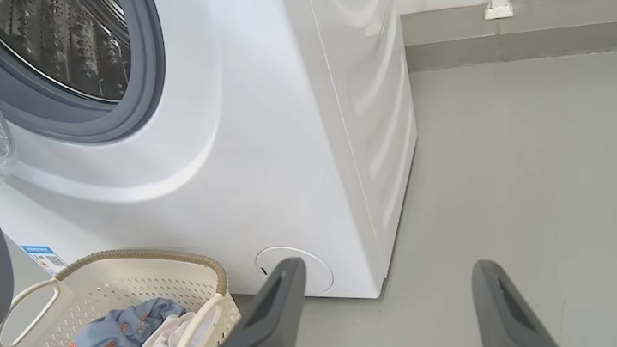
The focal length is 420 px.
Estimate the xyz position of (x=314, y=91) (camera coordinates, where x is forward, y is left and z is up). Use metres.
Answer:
(0.384, -0.007, 0.072)

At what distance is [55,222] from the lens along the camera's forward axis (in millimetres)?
645

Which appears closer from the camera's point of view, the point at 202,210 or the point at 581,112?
the point at 202,210

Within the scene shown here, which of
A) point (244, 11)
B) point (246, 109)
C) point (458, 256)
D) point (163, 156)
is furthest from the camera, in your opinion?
point (458, 256)

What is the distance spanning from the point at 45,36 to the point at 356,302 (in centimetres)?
55.3

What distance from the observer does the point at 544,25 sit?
0.946 metres

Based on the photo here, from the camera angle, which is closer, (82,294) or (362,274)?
(362,274)

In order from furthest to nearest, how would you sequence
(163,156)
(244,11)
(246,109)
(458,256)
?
(458,256)
(163,156)
(246,109)
(244,11)

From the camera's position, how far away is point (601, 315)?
447 mm

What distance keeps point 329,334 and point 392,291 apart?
0.104m

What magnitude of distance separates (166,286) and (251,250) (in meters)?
0.152

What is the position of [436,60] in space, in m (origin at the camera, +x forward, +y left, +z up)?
(1.058, -0.323, 0.286)

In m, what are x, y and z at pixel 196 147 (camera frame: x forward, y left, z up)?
(0.483, 0.117, 0.027)

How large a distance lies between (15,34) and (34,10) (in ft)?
0.209

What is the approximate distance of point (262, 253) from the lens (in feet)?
1.820

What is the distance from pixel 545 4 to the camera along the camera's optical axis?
3.389ft

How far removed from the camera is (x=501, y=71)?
0.979 metres

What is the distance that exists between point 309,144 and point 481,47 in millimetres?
772

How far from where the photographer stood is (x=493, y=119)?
834 mm

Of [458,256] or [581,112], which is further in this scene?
[581,112]

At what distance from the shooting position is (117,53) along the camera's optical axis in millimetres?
651

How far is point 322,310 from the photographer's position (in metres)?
0.595

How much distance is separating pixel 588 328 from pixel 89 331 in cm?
58.7
